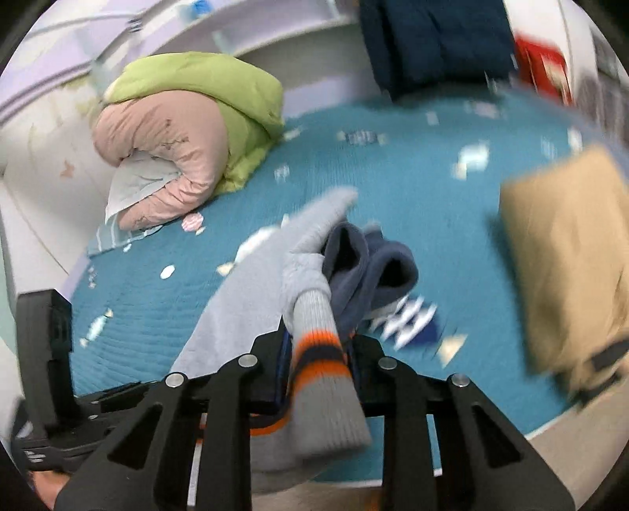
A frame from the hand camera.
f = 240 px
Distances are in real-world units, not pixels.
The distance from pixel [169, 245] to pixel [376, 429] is 58.4 cm.
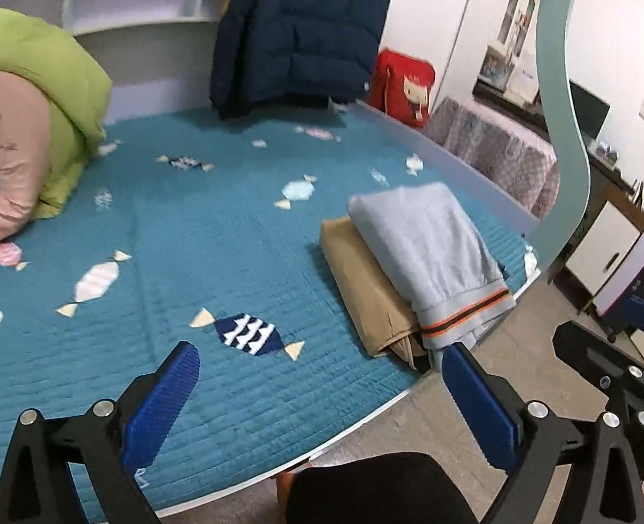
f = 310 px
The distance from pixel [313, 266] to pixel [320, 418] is 26.8 cm.
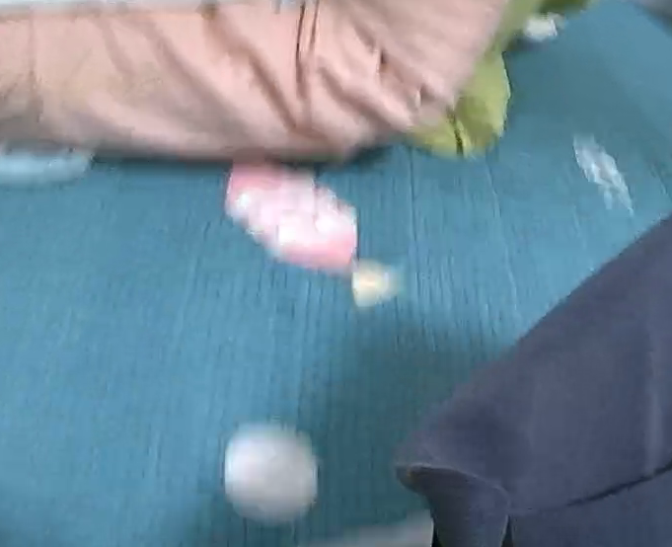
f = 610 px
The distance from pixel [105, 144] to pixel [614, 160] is 40.7 cm.
